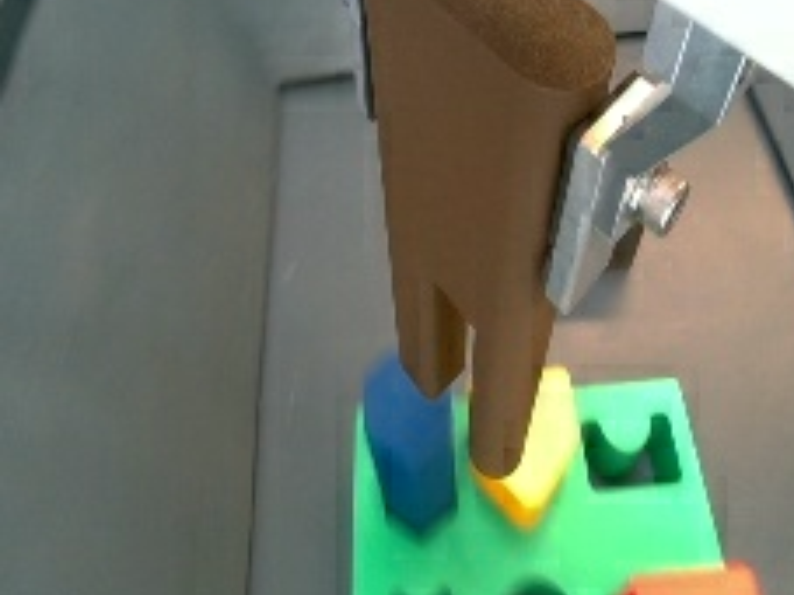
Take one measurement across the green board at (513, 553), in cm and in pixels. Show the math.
True size: about 22.7 cm
Edges: (355, 553), (718, 553)
Apparent size = 718 - 355 = 363 px
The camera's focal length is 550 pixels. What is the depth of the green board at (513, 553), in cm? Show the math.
Distance = focal length * true size / apparent size = 550 * 22.7 / 363 = 34.4 cm
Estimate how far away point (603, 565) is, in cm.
33.8
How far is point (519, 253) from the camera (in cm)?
13.7
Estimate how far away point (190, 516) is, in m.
0.368
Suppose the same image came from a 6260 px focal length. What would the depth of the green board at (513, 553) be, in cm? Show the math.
Distance = focal length * true size / apparent size = 6260 * 22.7 / 363 = 391.5 cm
